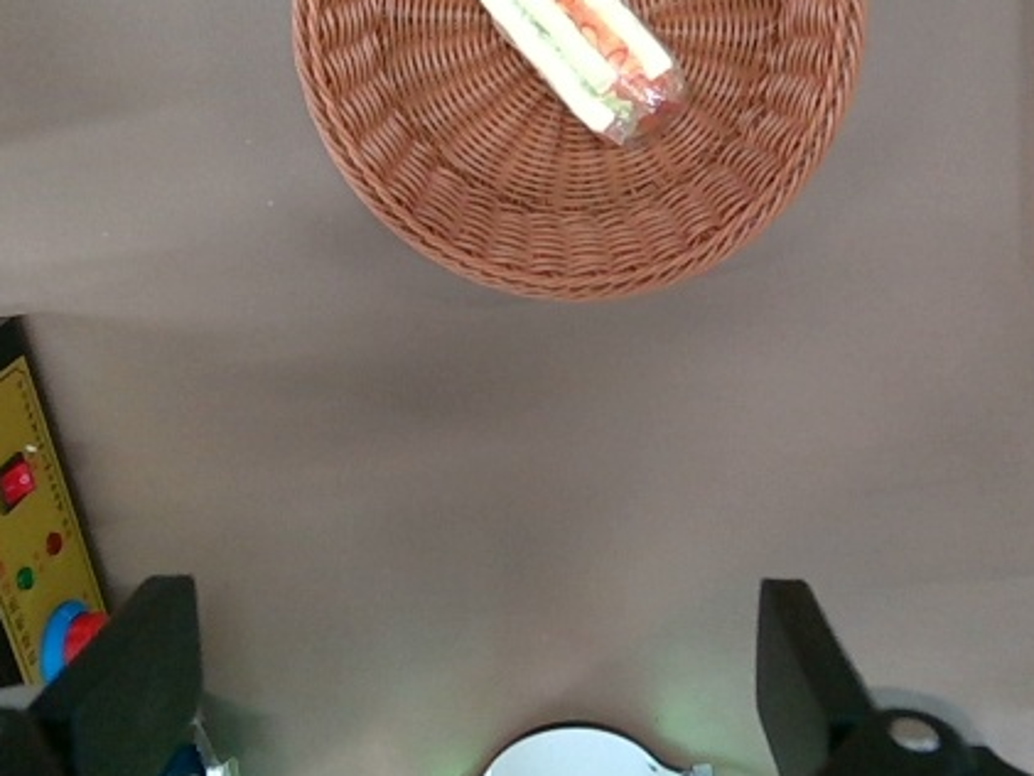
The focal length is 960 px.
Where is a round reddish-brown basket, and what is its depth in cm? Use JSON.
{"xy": [406, 155], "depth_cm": 53.8}
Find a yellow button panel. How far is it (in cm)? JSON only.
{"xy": [13, 524], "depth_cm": 55.6}
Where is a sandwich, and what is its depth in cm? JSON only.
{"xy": [563, 13], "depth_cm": 43.9}
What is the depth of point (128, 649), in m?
0.12
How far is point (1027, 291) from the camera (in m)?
0.60
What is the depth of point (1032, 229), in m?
0.58
